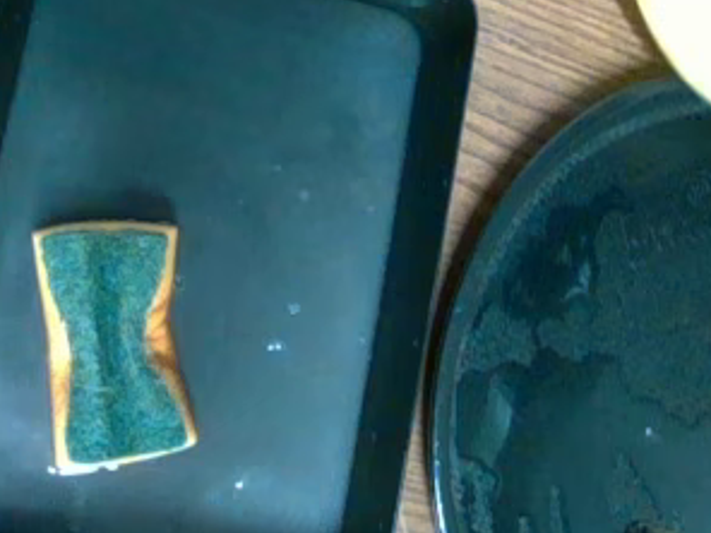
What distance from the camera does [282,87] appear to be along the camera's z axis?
344mm

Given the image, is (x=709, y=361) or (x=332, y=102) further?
(x=709, y=361)

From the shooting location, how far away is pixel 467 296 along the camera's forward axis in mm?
358

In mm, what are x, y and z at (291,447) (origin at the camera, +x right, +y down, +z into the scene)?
(-28, 79, 337)

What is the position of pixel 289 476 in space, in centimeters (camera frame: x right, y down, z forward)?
(-2.9, 9.1, 33.6)

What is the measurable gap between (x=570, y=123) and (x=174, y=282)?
200 mm

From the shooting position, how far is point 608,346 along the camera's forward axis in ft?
1.291

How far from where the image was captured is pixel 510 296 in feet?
1.229

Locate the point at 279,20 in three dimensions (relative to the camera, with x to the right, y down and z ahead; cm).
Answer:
(-3.4, -10.8, 34.5)

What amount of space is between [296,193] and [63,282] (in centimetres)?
10.9

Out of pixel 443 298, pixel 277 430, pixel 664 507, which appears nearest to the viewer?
pixel 277 430

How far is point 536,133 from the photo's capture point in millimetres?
389

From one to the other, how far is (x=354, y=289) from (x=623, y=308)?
141mm

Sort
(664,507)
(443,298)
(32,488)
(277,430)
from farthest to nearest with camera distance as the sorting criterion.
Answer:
(664,507) → (443,298) → (277,430) → (32,488)

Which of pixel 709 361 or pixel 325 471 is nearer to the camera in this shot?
pixel 325 471

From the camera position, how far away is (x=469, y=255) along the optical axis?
1.179 feet

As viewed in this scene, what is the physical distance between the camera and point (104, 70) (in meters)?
0.318

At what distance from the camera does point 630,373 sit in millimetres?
397

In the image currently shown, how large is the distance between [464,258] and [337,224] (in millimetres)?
64

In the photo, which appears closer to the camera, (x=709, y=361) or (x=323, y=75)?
(x=323, y=75)

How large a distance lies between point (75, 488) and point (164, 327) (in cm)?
7.6

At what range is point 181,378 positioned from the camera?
1.001 ft

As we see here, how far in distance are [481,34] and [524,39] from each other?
2.4cm
